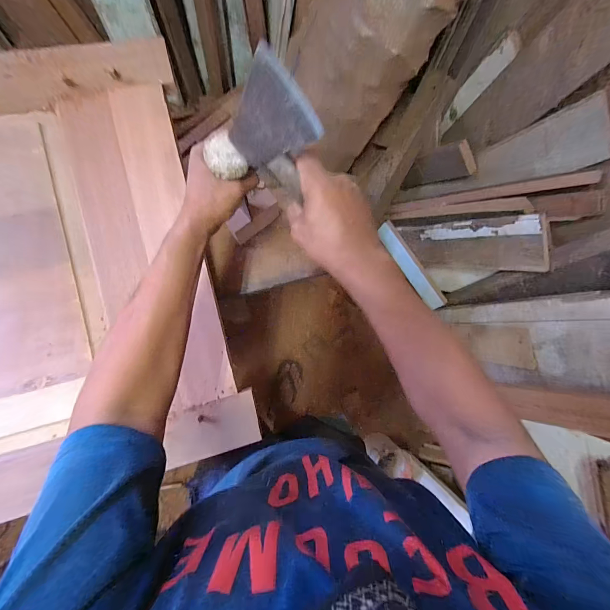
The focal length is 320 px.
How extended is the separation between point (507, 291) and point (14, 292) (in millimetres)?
1348

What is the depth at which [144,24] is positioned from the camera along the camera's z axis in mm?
875

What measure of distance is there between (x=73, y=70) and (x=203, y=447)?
738mm

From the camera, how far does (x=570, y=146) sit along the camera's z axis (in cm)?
88.0

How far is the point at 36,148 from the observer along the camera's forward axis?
606 mm

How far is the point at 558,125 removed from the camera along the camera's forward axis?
89.0cm

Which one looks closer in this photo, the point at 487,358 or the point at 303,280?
the point at 303,280

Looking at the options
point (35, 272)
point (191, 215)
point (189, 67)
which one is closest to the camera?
point (191, 215)

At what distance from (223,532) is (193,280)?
0.267 m

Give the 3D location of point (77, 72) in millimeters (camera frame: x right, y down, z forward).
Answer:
(-421, -433, 613)

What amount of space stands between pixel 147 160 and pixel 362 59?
0.637 metres

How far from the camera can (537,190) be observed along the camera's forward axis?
0.967 m

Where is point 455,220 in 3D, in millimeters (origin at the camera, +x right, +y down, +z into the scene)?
(550, -306, 1131)

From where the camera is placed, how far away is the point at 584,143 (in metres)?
0.846

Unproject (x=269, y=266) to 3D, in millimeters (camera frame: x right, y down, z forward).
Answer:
(-77, -84, 705)

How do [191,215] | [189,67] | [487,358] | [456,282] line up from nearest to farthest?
[191,215] < [189,67] < [487,358] < [456,282]

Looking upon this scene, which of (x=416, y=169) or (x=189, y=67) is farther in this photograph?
(x=416, y=169)

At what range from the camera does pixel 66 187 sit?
0.606 m

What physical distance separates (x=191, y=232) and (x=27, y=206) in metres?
0.430

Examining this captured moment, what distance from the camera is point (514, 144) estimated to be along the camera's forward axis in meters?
1.007

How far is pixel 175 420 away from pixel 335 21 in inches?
40.88

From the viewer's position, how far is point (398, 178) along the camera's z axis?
1282 millimetres

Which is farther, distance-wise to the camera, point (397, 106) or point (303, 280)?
point (397, 106)
